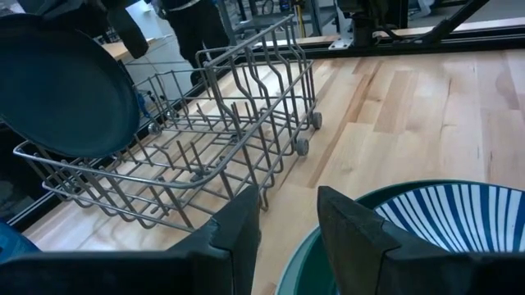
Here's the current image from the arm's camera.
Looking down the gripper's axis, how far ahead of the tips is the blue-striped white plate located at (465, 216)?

9.5 cm

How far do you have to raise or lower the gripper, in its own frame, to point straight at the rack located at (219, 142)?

9.4 cm down

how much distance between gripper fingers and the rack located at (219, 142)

37.6 cm

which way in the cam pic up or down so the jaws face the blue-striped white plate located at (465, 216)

Down

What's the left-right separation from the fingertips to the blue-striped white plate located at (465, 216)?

16.0 cm right

